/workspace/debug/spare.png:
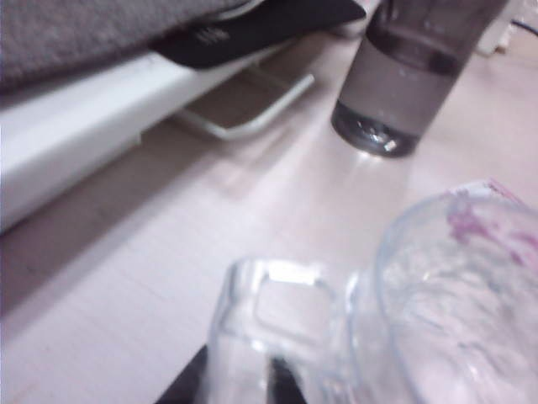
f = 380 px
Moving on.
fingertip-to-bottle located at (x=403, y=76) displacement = Right by 8.9 cm / up by 3.2 cm / forward by 18.8 cm
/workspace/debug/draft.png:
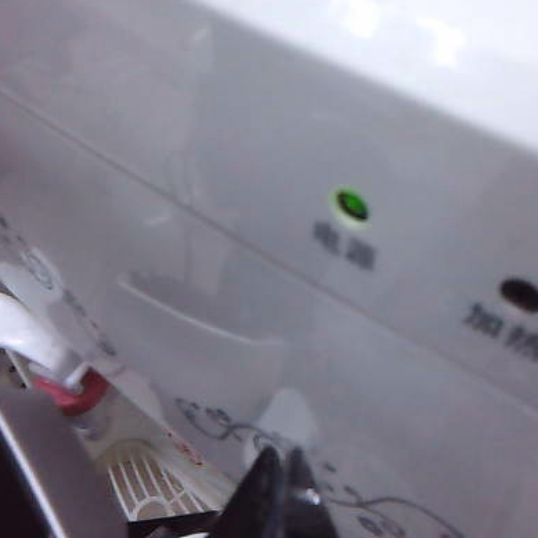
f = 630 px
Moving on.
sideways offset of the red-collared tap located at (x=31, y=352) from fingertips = Left by 10.1 cm
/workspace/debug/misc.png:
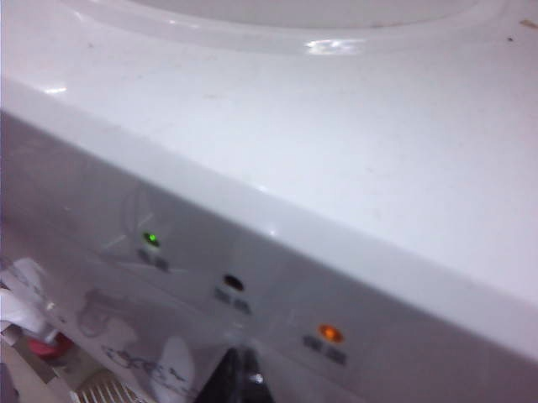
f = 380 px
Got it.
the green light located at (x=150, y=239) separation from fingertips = 3.5 cm
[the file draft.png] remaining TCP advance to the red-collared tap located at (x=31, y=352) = 10.0 cm
